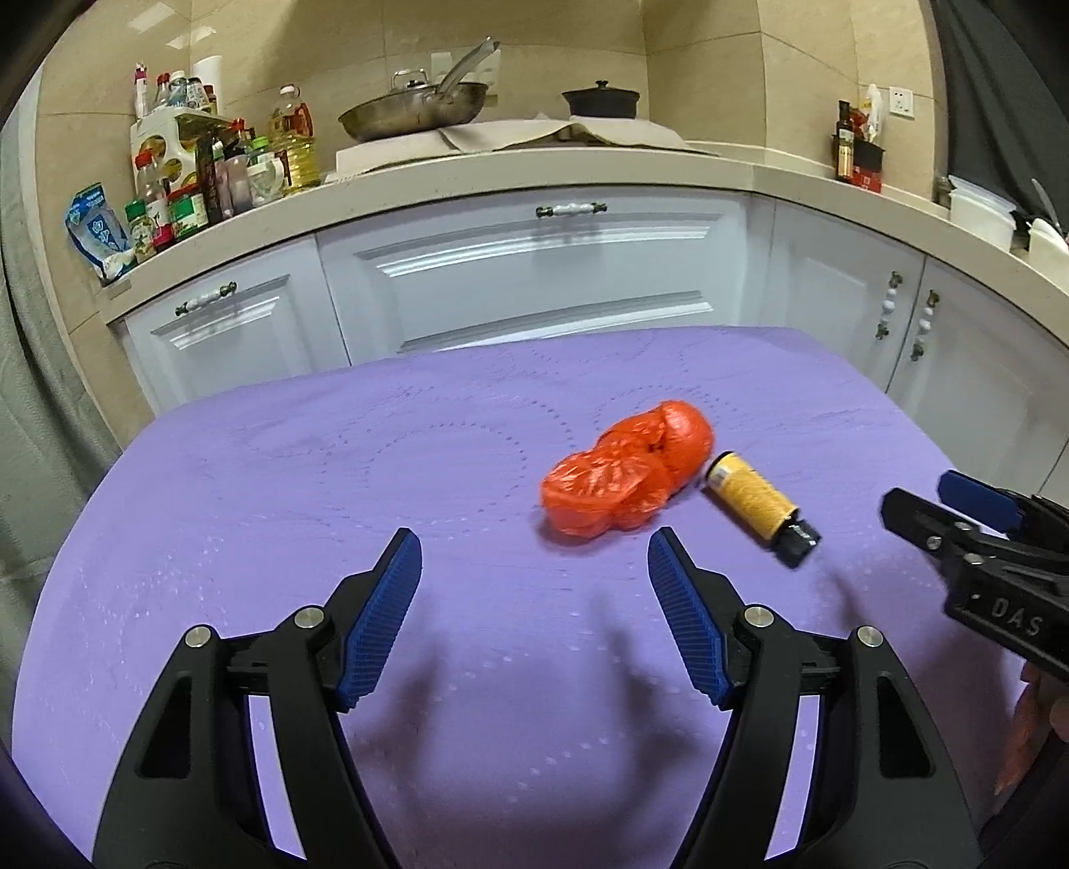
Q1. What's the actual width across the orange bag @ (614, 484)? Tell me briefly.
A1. Looks like 4.5 cm.

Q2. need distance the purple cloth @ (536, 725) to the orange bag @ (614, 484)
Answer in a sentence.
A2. That's roughly 10.8 cm.

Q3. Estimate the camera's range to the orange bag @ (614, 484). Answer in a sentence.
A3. I'd say 18.0 cm.

